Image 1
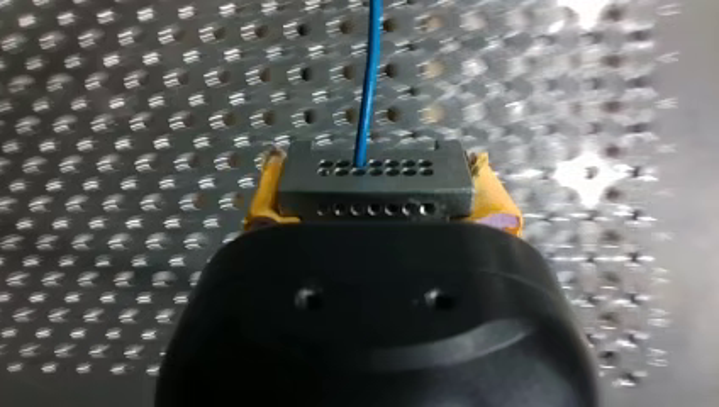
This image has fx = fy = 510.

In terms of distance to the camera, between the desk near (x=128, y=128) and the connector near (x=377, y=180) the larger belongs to the desk.
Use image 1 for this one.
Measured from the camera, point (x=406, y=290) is 7.6 centimeters away.
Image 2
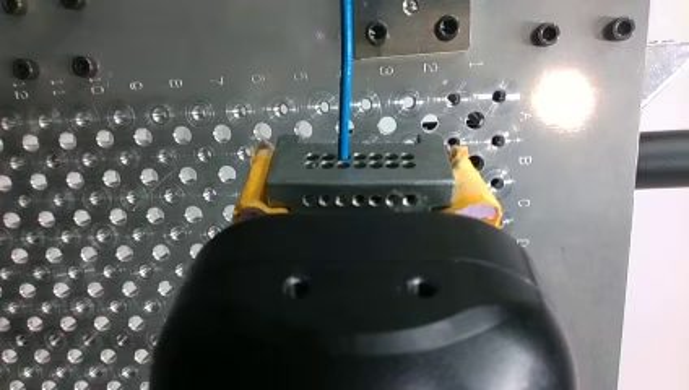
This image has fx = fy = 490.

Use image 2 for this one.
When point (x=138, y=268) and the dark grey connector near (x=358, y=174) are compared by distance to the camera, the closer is the dark grey connector near (x=358, y=174).
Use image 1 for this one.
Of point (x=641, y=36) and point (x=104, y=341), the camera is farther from point (x=104, y=341).
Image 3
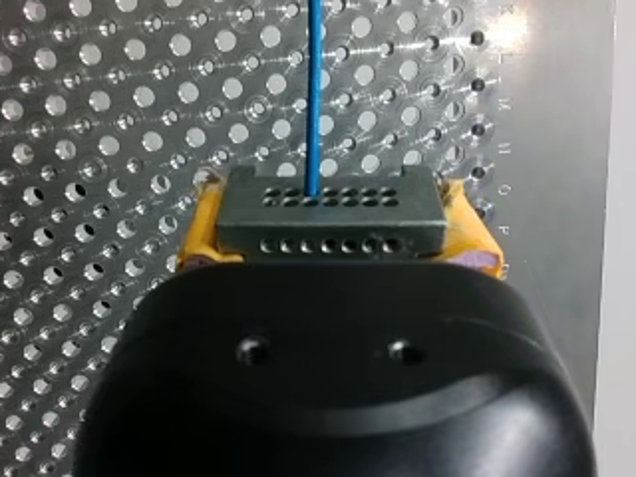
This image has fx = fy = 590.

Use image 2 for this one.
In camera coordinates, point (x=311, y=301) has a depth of 7.0 centimeters.
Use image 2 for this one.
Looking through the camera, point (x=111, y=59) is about 23.4 centimeters away.
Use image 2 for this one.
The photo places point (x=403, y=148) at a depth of 12.4 centimeters.
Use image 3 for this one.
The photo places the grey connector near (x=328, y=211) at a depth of 11.7 centimeters.
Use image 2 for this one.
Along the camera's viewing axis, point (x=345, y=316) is 6.8 centimeters out.
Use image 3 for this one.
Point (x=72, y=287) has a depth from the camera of 29.7 centimeters.
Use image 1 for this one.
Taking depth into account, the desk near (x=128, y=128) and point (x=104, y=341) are 11.4 centimeters apart.
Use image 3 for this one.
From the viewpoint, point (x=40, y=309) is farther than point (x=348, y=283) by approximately 22.2 centimeters.
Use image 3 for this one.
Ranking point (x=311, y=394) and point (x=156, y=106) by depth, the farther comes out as point (x=156, y=106).
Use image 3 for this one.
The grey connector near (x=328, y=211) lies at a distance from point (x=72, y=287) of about 22.1 centimeters.
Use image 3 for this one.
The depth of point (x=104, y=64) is 26.7 centimeters.
